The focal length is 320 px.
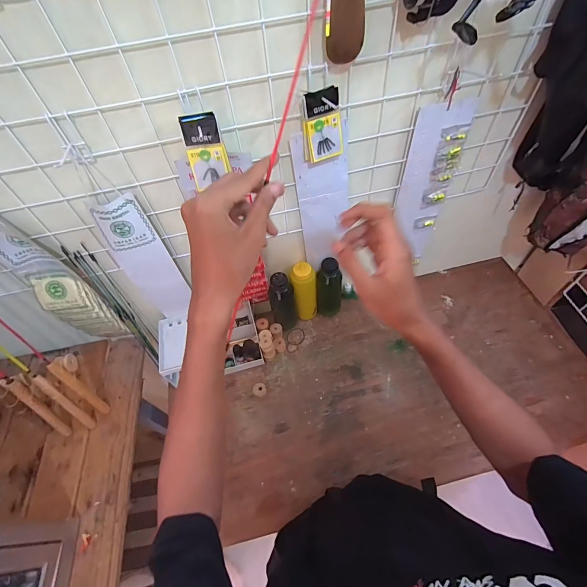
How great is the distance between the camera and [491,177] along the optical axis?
69.5 cm

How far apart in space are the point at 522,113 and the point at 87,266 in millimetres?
850

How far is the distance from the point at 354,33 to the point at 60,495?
90.1 centimetres

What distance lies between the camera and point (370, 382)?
30.41 inches

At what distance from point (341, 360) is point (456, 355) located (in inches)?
18.48

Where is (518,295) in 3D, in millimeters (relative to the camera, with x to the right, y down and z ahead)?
(605, 5, 871)

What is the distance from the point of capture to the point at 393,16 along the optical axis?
0.426m

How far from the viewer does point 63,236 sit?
575 millimetres

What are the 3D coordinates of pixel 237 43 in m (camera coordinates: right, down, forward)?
(-0.070, -0.316, 0.409)

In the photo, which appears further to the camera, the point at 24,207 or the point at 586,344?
the point at 586,344

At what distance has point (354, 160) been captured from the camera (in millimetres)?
581

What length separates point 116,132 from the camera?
1.514 ft

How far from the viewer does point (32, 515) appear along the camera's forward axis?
59.6 centimetres

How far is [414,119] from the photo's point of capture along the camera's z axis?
0.541 m

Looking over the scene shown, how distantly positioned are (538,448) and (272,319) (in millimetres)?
615

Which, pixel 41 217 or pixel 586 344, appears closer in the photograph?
pixel 41 217

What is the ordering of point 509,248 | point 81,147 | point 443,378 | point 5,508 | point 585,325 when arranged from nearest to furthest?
point 443,378 → point 81,147 → point 5,508 → point 585,325 → point 509,248

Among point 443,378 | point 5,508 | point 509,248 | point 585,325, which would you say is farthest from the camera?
point 509,248

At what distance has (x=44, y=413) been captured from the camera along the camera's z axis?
620mm

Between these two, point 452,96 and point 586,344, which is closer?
point 452,96

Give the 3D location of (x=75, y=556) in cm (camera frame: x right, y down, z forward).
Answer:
(-37.0, 44.6, 54.9)

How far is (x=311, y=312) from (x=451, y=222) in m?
0.460

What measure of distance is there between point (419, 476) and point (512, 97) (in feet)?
2.385
